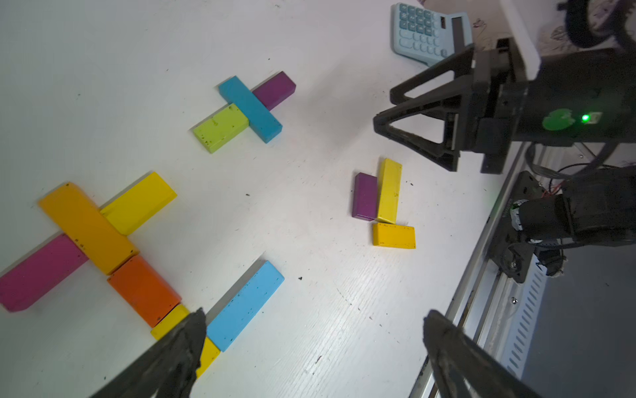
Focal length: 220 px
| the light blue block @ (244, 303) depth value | 23 centimetres. |
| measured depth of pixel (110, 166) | 24 centimetres. |
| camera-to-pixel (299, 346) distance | 25 centimetres. |
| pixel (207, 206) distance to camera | 26 centimetres. |
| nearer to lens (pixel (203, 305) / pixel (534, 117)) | Pixel (534, 117). |
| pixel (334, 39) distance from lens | 38 centimetres. |
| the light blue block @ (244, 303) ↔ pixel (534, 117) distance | 29 centimetres. |
